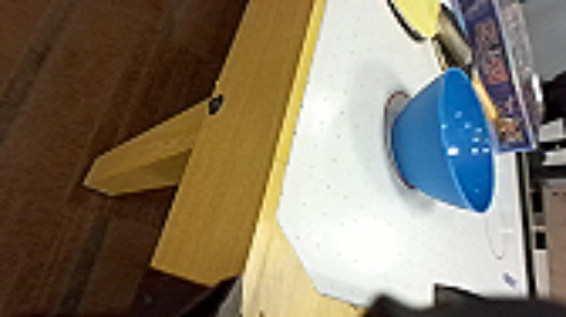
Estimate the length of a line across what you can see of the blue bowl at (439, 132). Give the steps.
True span ≈ 12.4 cm
Opposite edges: (433, 81), (448, 201)
Span in pixels = √((448 − 433)² + (201 − 81)²) = 121 px
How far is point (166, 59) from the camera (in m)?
1.028
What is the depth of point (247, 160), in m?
0.228
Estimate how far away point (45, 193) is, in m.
0.762
